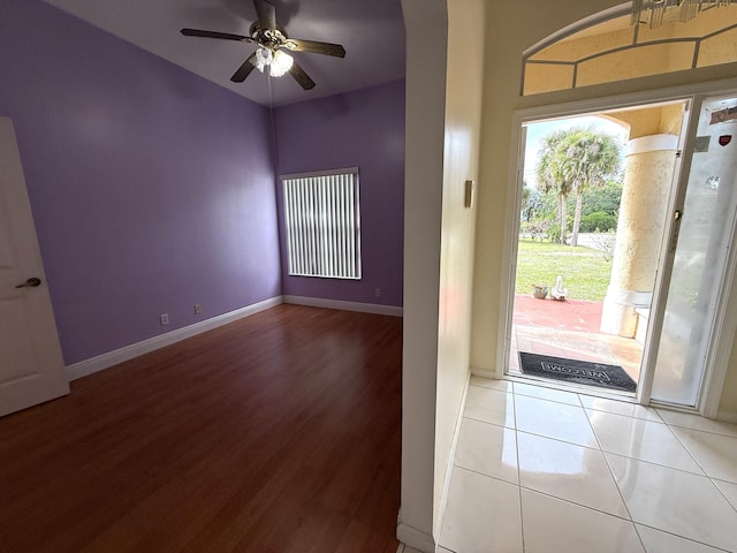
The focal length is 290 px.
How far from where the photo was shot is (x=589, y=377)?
2.52 meters

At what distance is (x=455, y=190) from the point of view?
1.24m

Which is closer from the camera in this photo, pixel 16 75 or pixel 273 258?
pixel 16 75

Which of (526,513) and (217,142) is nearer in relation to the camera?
(526,513)

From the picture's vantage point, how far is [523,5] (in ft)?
6.52

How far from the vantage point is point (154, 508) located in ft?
4.60

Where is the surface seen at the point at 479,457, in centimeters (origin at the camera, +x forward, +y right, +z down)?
(168, 64, 105)

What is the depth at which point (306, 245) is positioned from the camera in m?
4.77

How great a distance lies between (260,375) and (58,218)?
214 centimetres

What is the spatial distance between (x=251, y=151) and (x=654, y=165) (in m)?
4.97

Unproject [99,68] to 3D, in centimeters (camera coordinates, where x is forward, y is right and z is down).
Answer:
(259, -241, -186)

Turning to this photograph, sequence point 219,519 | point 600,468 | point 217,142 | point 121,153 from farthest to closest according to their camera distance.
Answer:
1. point 217,142
2. point 121,153
3. point 600,468
4. point 219,519

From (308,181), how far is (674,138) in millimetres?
4379

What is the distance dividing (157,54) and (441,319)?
3.97 metres

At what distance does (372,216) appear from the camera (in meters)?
4.17

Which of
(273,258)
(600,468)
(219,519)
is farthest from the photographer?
(273,258)

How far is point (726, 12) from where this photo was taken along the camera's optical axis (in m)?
1.71

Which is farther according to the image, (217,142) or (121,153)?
(217,142)

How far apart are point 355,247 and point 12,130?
3.35m

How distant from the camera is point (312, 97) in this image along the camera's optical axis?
4133 millimetres

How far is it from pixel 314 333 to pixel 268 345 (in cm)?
58

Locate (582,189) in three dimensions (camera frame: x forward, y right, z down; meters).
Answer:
(5.24, 3.87, -1.57)

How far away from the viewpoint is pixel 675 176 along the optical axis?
1914 millimetres
